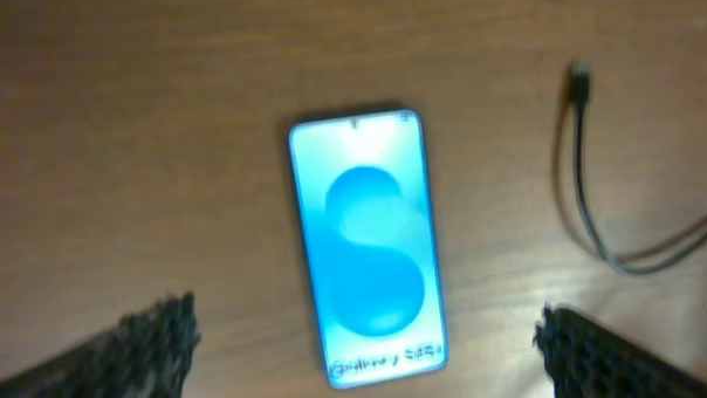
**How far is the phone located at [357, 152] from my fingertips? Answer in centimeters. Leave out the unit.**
12.9

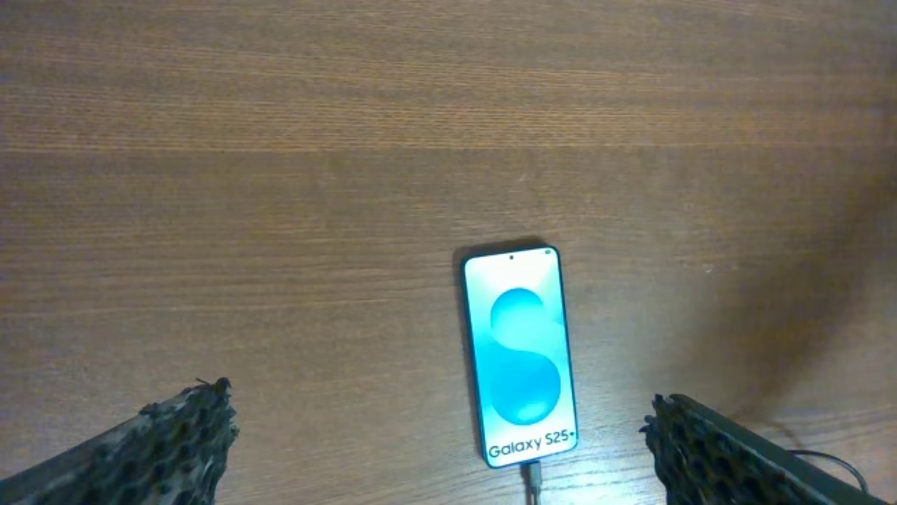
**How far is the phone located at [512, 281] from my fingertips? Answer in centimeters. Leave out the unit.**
24.0

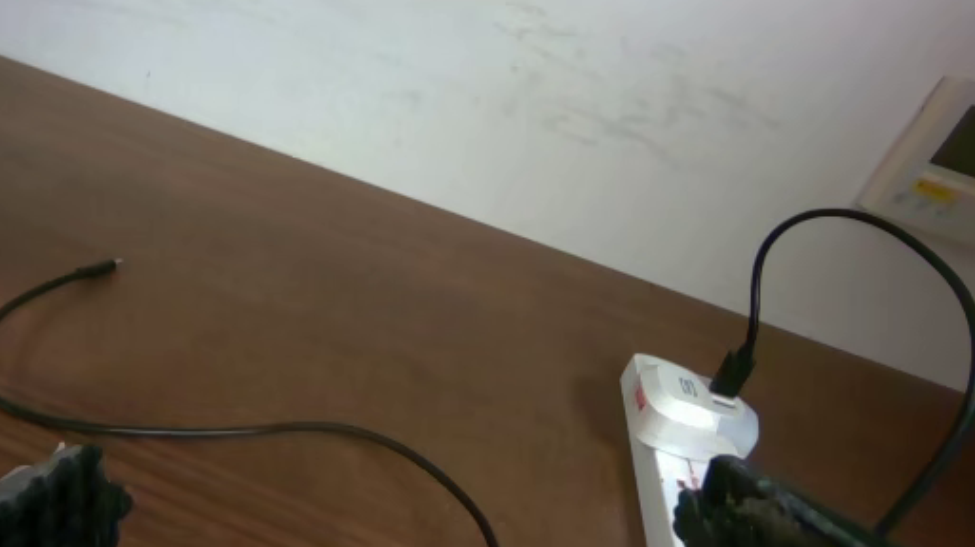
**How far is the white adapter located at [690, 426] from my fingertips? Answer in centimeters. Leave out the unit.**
30.3

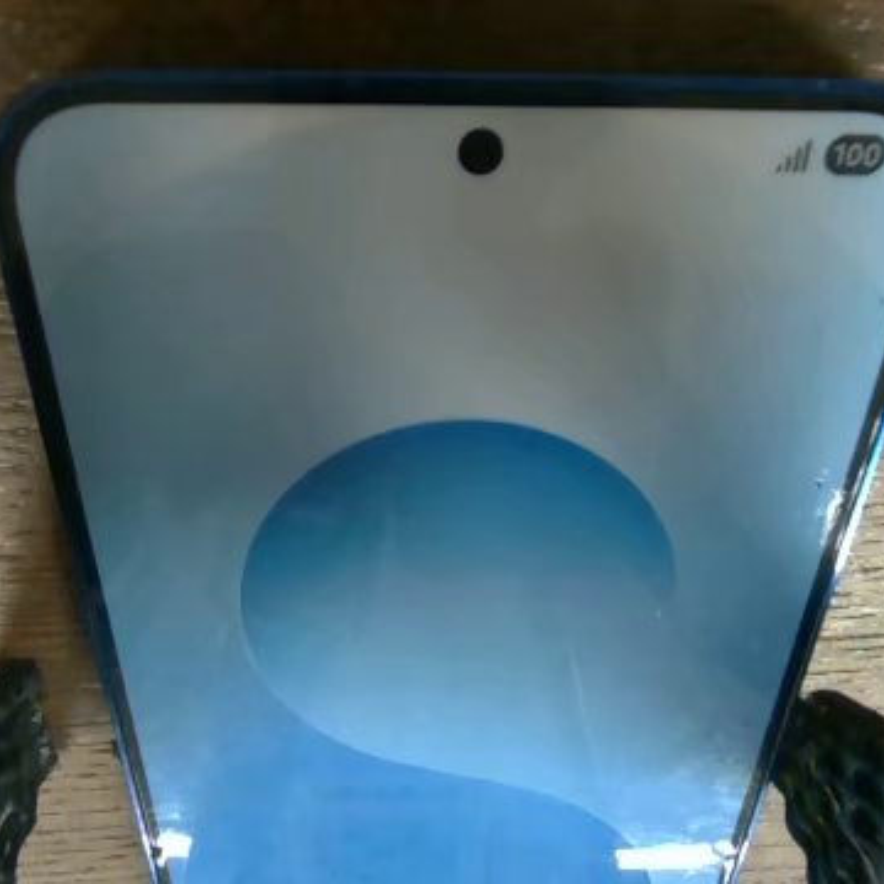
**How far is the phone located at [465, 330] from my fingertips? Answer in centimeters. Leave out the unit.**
5.2

